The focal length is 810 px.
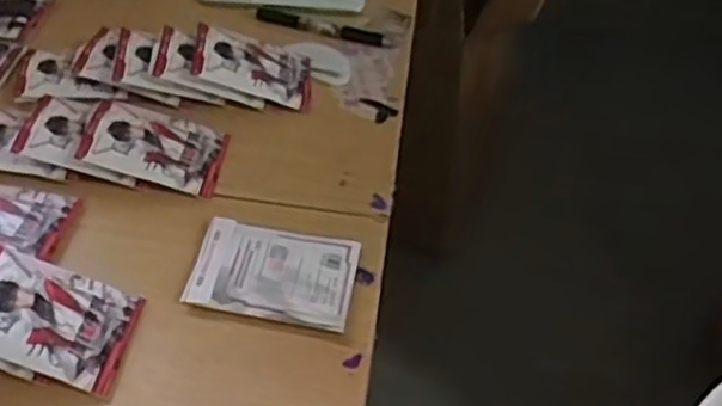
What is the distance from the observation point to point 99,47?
26.04 inches

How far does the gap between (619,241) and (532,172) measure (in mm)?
286

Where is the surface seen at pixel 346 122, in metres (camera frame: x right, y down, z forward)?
(-0.013, -0.066, 0.668)

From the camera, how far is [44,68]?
66.3 centimetres

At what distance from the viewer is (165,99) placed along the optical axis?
0.650 metres

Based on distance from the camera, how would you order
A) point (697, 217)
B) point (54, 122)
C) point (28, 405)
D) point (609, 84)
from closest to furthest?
point (28, 405) → point (54, 122) → point (609, 84) → point (697, 217)

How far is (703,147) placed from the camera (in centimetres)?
182.6

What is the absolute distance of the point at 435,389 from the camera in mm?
1574

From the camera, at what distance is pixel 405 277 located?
64.15 inches

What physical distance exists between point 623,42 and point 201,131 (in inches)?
49.24

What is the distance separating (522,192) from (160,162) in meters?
1.305

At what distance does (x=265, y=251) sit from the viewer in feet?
1.750

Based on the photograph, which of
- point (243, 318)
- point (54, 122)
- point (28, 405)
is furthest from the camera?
point (54, 122)

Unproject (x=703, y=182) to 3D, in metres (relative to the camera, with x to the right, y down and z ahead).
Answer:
(0.717, -0.047, 1.850)

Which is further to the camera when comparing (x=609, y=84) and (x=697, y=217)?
(x=697, y=217)

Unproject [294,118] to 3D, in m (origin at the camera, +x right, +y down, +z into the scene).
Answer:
(-0.055, -0.069, 0.664)

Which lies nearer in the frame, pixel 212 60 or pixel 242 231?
pixel 242 231

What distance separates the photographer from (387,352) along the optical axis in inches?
61.16

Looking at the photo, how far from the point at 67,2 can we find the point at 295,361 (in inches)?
19.68

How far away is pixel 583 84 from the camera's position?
1.693m

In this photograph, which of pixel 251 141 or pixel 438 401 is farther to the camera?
pixel 438 401

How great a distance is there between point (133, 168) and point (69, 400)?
18.1 cm

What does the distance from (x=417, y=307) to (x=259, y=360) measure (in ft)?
3.774
